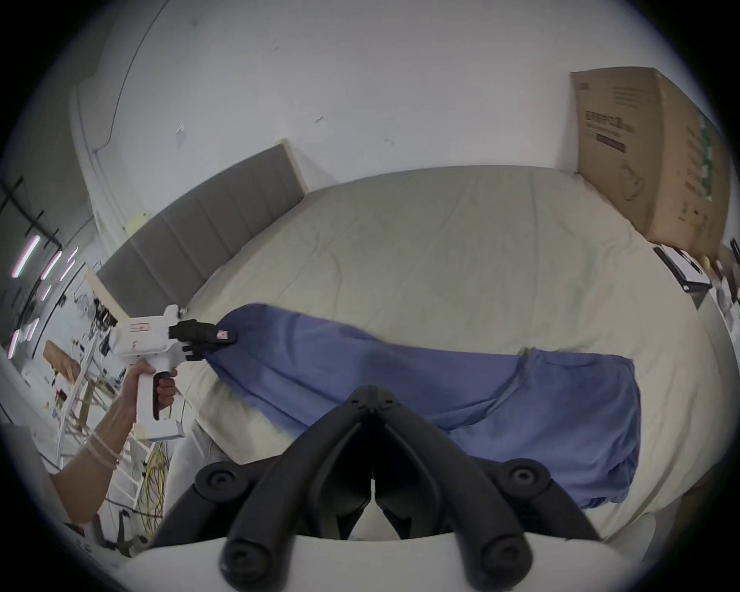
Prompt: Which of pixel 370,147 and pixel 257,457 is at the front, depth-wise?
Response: Pixel 257,457.

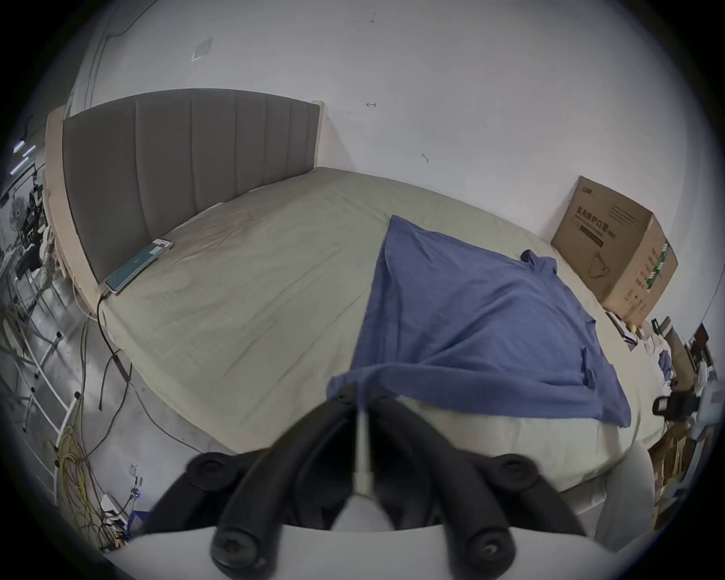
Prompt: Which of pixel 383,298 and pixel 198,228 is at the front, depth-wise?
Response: Pixel 383,298.

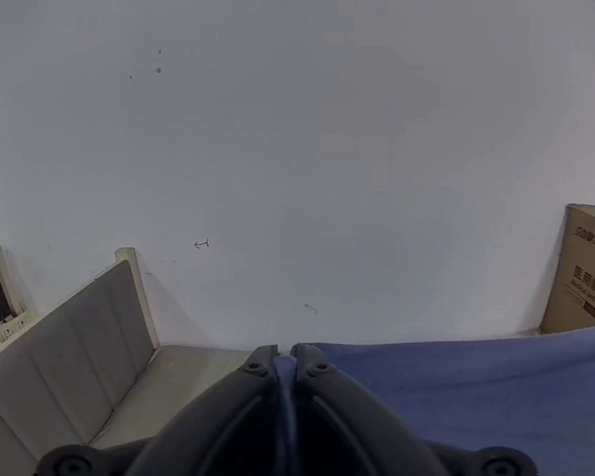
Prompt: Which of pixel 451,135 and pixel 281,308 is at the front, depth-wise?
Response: Pixel 451,135.

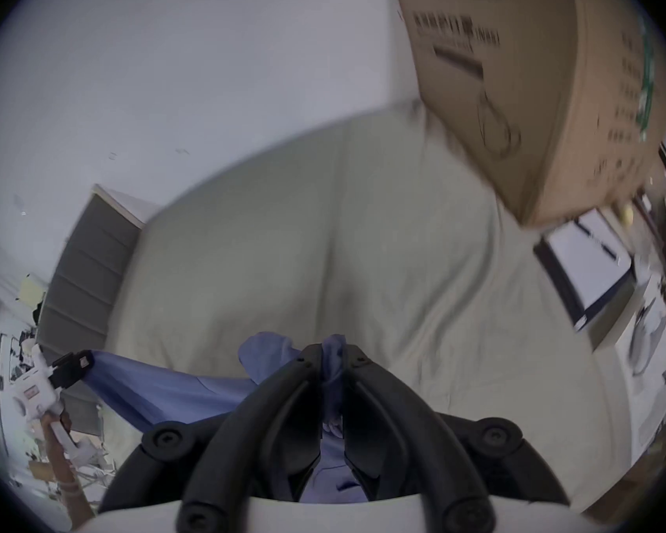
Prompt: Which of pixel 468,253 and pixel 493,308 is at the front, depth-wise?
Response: Pixel 493,308.

